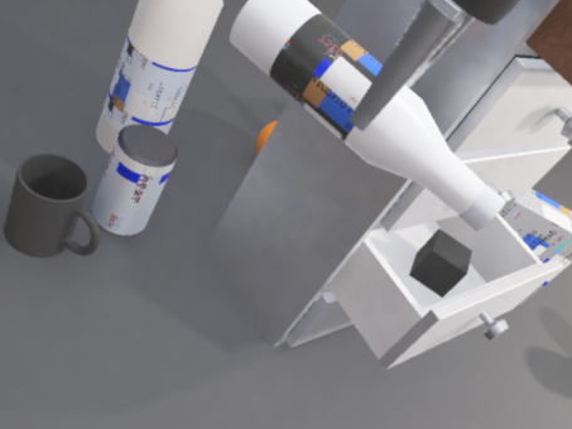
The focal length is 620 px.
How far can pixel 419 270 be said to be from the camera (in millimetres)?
719

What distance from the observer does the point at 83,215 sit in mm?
623

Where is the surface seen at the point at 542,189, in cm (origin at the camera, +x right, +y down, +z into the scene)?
(56.0, -5.3, 135.1)

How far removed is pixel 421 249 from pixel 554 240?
285 millimetres

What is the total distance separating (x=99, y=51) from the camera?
0.958 metres

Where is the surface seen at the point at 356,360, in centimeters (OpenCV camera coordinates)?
(8.7, 18.0, 76.0)

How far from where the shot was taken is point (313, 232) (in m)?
0.639

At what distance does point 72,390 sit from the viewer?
1.882ft

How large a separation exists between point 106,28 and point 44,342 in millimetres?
596

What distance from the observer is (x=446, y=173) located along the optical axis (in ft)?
1.445

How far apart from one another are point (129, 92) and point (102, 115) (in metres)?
0.071

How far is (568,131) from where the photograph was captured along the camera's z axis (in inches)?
22.21

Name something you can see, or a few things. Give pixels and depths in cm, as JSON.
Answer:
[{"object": "bottle", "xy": [166, 37], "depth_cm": 69.8}, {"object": "mug", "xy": [46, 217], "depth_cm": 61.5}, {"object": "can", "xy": [134, 179], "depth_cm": 66.4}]

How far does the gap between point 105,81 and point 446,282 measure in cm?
56.2

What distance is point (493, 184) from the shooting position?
639 mm
